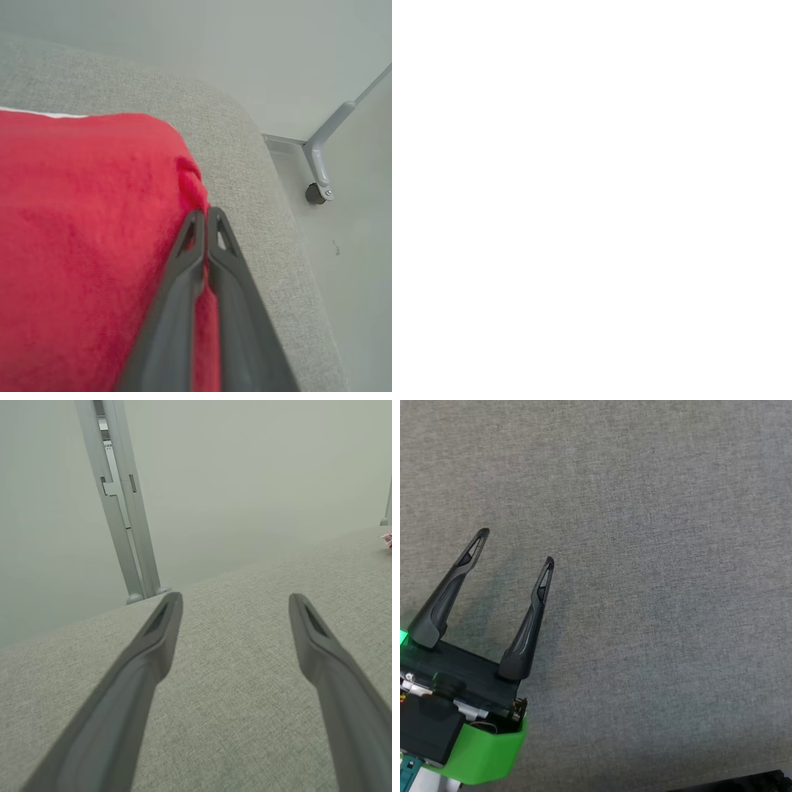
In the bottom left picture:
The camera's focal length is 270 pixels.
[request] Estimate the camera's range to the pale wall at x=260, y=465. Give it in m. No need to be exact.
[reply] 0.66 m
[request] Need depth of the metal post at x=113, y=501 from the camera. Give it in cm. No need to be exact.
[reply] 57 cm
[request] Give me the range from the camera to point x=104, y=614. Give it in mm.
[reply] 333 mm
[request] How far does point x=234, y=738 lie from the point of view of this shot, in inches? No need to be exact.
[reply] 6 in
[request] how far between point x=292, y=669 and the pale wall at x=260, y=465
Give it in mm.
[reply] 620 mm
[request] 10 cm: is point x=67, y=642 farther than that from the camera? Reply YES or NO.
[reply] YES
